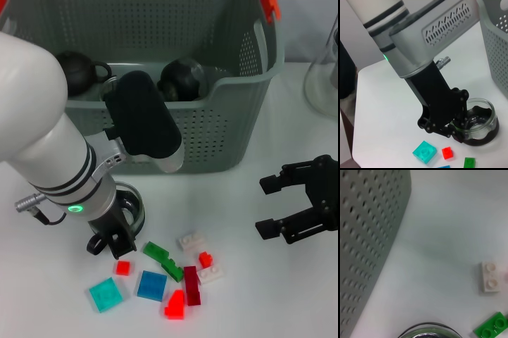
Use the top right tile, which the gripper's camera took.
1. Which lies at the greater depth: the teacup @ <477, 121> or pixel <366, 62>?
The farther one is pixel <366, 62>.
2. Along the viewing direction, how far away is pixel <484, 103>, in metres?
Close to 0.391 m.
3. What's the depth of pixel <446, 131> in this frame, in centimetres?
Roughly 33.4 cm from the viewpoint.
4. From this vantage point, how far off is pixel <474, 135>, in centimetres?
34.8 cm from the camera.
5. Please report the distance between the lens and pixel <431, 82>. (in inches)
I'd say 10.9 in.
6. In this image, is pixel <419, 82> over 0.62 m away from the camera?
no
